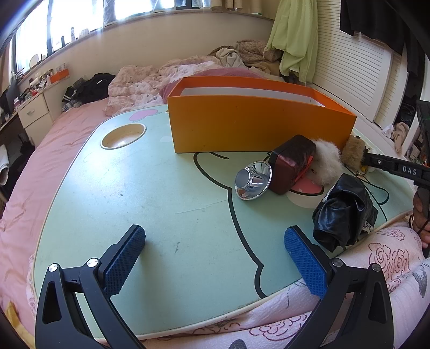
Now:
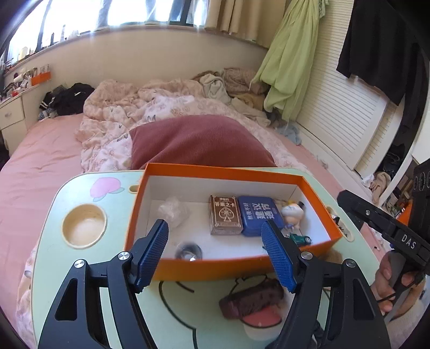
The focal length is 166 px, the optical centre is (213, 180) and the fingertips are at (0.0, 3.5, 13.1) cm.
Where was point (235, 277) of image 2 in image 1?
[267, 150]
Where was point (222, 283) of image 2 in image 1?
[255, 153]
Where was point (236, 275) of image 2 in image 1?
[268, 147]
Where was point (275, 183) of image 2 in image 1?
[292, 93]
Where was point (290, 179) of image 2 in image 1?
[304, 91]
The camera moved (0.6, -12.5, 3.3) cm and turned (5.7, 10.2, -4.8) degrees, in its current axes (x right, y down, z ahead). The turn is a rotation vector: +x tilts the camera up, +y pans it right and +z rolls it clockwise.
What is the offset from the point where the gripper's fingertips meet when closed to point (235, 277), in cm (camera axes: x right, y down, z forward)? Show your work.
Same point in image 1: (267, 150)
Lens distortion: too large to triangulate
Depth by eye ≈ 16.2 cm
Right of the camera ≈ 2.5 cm
Down from the camera ≈ 10.9 cm
From the fingertips = (right, down, depth) - fingertips = (2.5, 10.9, 16.2) - (0.0, 3.5, 13.1) = (2.5, 7.4, 3.1) cm
Between the fingers? no
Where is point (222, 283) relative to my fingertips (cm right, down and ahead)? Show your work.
Same point in image 1: (255, 153)
Lens distortion: too large to triangulate
Depth by eye ≈ 16.2 cm
Right of the camera ≈ 1.0 cm
Down from the camera ≈ 11.7 cm
From the fingertips = (right, down, depth) - fingertips = (1.0, 11.7, 16.2) - (0.0, 3.5, 13.1) = (1.0, 8.2, 3.1) cm
Between the fingers? no
